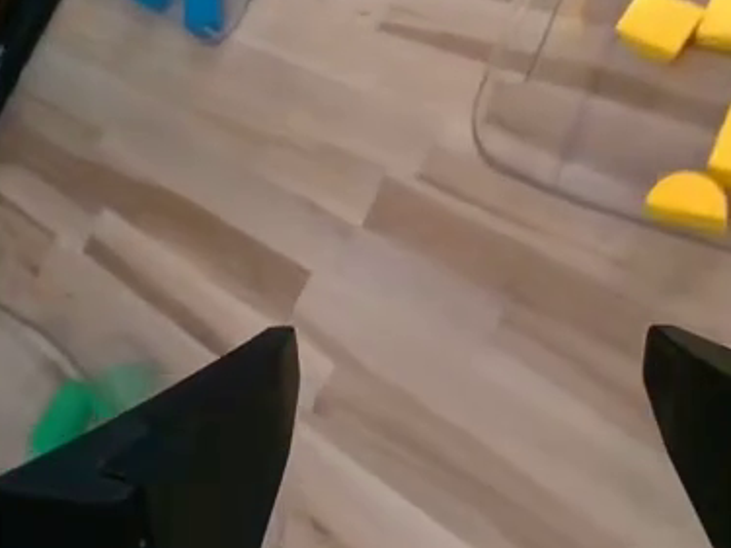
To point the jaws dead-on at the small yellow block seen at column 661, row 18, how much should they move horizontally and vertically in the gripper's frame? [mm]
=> right 123 millimeters, then up 49 millimeters
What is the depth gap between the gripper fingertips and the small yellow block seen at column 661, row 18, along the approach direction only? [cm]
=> 28.0 centimeters
